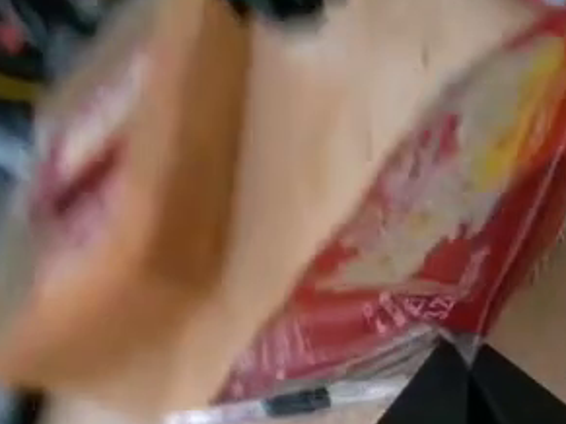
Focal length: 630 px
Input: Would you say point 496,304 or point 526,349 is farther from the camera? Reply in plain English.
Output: I think point 526,349.
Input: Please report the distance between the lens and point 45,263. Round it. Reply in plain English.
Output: It's about 0.42m away.
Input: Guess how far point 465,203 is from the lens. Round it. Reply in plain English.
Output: Maybe 0.14m.
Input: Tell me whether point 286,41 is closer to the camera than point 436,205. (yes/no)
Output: no
